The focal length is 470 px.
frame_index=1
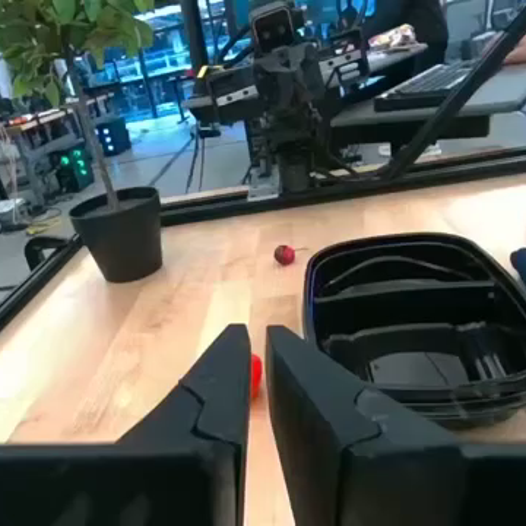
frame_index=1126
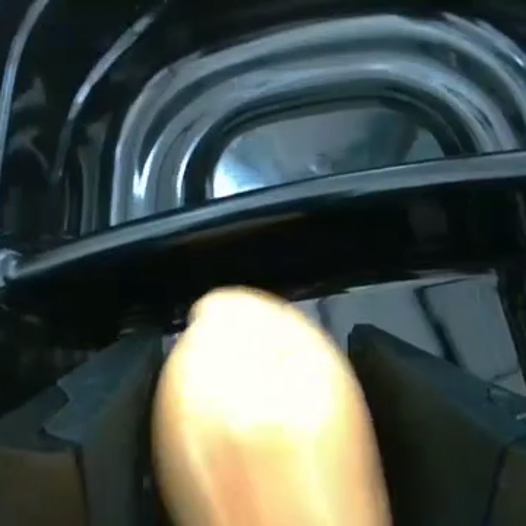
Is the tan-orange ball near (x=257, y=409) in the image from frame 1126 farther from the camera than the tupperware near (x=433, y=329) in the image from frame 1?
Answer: no
